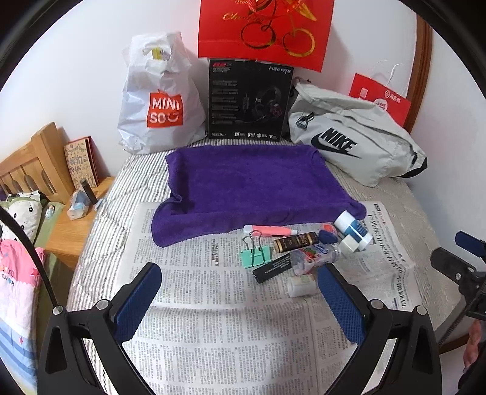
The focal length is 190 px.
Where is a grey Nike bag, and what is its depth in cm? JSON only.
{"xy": [355, 142], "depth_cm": 37.7}
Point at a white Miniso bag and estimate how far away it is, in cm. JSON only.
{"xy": [158, 100], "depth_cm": 33.2}
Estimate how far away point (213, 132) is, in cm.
48.7
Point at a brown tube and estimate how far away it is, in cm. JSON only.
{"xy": [294, 242], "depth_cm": 28.5}
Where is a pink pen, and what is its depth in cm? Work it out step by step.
Position in the image: (269, 229)
Endpoints: (243, 231), (297, 231)
Apparent size = 297 - 243 = 54 px
True size ≈ 9.0 cm
Depth = focal length * true size / apparent size = 190 * 9.0 / 54 = 31.7 cm
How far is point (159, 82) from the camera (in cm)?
27.8
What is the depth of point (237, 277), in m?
0.250
